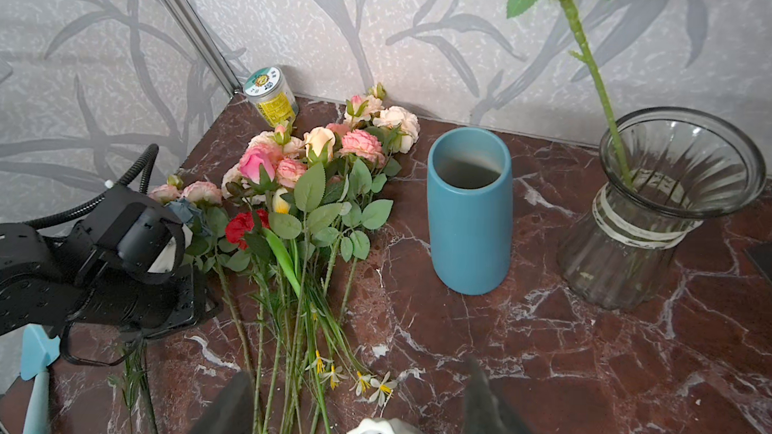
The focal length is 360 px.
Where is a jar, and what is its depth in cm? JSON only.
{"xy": [697, 166], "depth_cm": 29.5}
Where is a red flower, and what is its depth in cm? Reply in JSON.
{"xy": [242, 224], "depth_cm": 53.0}
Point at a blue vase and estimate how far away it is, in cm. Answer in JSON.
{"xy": [468, 158], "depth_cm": 35.3}
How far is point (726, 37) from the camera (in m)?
0.380
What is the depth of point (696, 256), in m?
0.422
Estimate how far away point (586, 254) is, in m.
0.372
